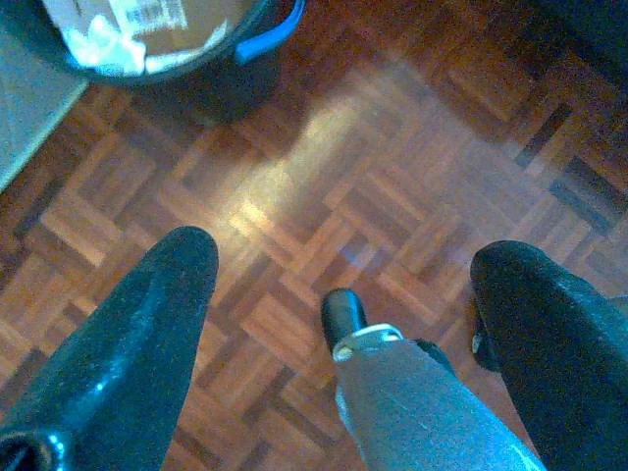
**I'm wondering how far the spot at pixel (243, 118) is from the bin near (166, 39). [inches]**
6.6

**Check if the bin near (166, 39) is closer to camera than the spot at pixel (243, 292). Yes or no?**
Yes

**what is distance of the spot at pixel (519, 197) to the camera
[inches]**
24.9

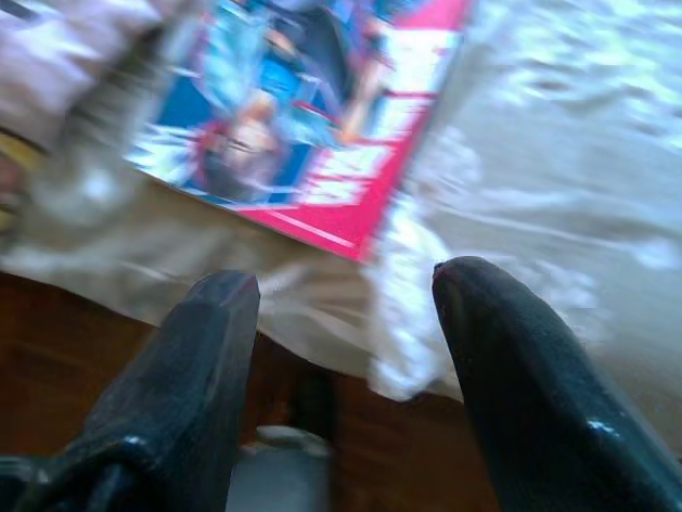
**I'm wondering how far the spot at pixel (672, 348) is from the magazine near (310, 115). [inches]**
10.2

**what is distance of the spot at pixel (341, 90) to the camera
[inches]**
10.2

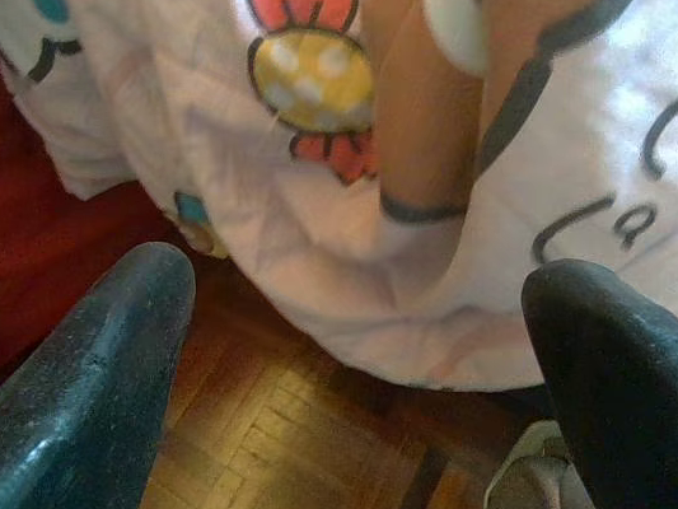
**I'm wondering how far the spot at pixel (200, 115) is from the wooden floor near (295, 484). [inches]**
15.9

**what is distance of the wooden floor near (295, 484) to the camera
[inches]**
21.2

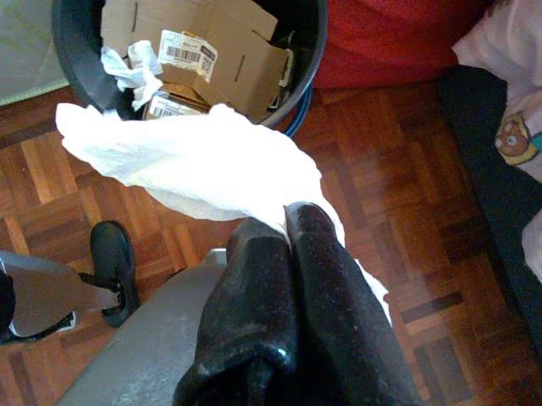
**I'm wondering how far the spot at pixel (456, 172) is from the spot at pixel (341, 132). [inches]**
9.6

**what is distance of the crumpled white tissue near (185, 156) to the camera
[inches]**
3.6

